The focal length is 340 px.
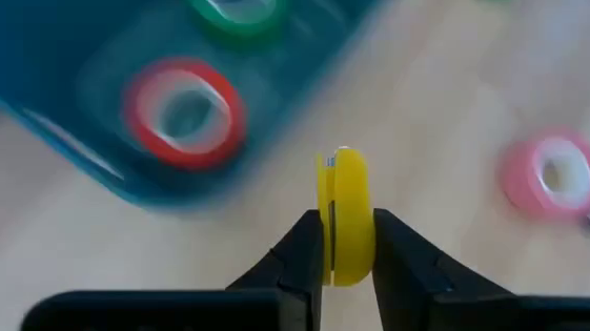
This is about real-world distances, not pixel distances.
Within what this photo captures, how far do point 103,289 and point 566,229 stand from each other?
0.317 m

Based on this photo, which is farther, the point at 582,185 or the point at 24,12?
the point at 582,185

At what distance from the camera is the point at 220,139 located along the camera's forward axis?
0.201 meters

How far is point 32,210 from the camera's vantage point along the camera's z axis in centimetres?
20.8

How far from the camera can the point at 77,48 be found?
0.688 feet

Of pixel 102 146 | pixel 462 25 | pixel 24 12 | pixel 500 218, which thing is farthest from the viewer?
pixel 462 25

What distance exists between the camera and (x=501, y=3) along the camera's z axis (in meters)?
0.279

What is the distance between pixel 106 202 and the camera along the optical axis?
214 millimetres

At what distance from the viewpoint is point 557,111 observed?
262 millimetres

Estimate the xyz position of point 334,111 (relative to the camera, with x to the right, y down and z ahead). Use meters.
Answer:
(0.029, -0.038, 0.242)

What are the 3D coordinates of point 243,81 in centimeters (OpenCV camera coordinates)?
(-3.5, -5.8, 23.8)

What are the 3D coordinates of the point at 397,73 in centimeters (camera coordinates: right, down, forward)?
(7.7, -7.0, 25.4)

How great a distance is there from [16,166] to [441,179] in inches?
10.81

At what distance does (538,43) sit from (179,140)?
296mm

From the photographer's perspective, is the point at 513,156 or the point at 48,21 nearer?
the point at 48,21

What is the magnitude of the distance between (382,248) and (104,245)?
186 millimetres

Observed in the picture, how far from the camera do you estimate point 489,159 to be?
0.808 feet

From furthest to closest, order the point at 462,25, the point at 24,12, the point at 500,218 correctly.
the point at 462,25
the point at 500,218
the point at 24,12

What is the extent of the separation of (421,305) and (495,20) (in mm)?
298

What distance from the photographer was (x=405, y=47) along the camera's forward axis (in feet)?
0.851

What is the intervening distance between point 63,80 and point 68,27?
31 millimetres

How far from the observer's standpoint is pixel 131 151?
0.713 ft

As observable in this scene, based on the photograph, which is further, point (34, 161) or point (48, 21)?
point (34, 161)
